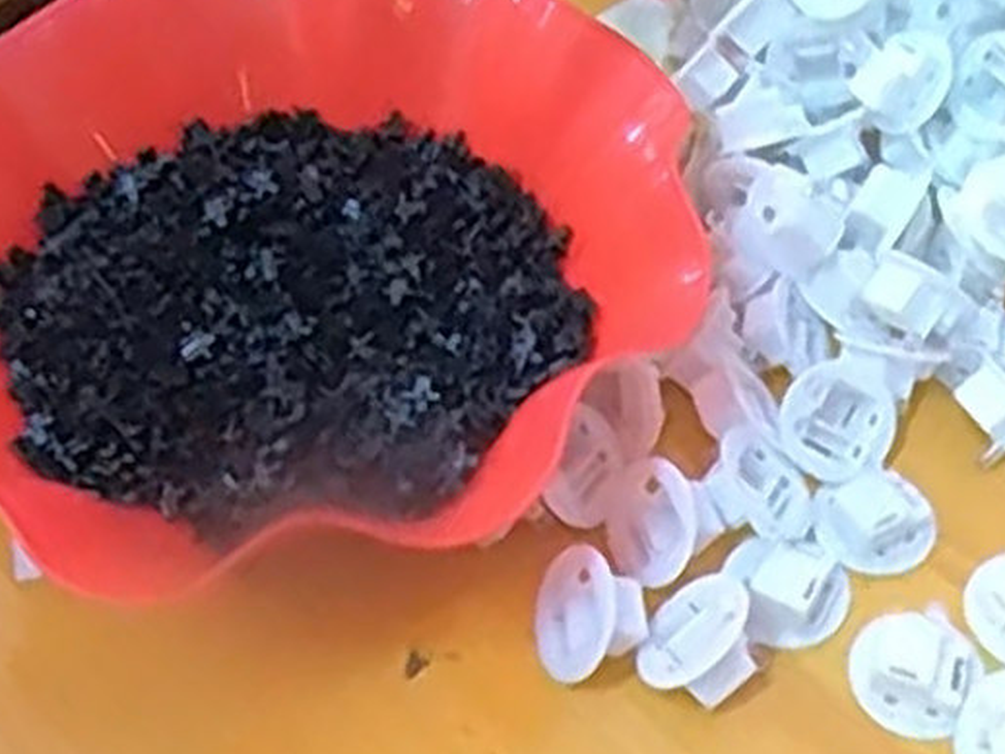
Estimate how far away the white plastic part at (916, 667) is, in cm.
34.4
